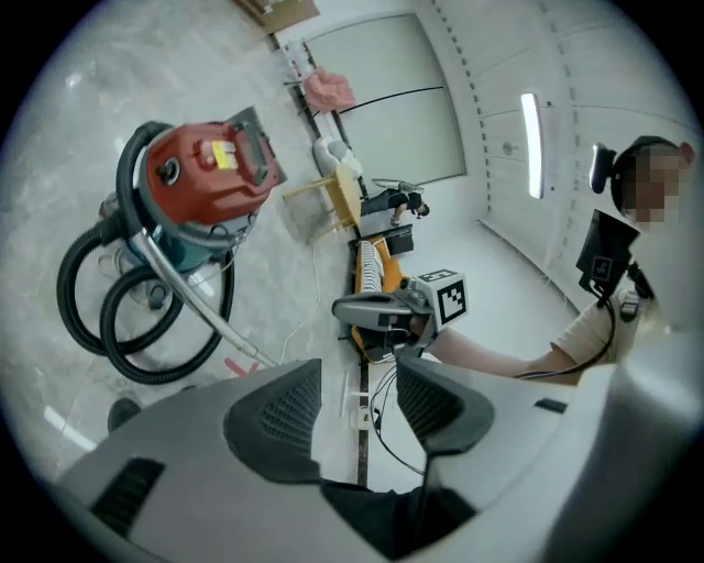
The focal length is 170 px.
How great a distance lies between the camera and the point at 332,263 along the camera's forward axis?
1730 millimetres

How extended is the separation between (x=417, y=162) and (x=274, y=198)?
2632 mm

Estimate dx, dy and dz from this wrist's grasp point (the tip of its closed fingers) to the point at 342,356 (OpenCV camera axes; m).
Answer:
(-0.125, 0.585, 1.252)

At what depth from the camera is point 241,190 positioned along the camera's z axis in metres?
0.275

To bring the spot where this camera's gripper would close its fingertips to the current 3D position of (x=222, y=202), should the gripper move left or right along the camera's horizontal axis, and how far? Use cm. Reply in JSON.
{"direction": "left", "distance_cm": 26.4}

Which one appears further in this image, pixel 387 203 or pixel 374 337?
pixel 387 203

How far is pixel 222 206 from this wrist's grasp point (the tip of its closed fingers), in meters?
0.363

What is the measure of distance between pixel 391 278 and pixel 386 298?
6.672 feet

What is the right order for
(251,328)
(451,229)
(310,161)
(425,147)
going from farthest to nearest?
(451,229) > (425,147) > (310,161) > (251,328)

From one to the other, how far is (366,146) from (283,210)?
2.280 meters

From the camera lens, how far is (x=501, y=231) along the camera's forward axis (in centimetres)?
231.5

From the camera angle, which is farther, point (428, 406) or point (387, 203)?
point (387, 203)

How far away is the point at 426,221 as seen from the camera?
2979mm

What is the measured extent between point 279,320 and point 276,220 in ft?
2.153

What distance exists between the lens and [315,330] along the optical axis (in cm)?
110.9

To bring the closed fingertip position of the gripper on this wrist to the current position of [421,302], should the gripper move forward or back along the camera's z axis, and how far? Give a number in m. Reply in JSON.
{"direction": "forward", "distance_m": 0.096}

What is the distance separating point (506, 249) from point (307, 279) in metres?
2.934

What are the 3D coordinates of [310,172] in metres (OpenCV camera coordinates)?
(-0.555, -1.359, 1.769)

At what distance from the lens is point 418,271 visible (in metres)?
2.509

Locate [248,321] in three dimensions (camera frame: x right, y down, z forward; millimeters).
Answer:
(-473, 169, 643)

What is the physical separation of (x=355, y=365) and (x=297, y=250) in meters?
1.219

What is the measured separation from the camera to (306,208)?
1467 millimetres

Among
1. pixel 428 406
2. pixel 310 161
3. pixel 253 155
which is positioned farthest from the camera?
pixel 310 161

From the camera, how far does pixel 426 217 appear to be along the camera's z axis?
293.0cm

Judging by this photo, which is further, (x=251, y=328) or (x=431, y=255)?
(x=431, y=255)

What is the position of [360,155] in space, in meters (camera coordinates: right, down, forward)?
(0.068, -2.191, 2.436)

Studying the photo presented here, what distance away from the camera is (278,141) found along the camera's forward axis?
1193mm
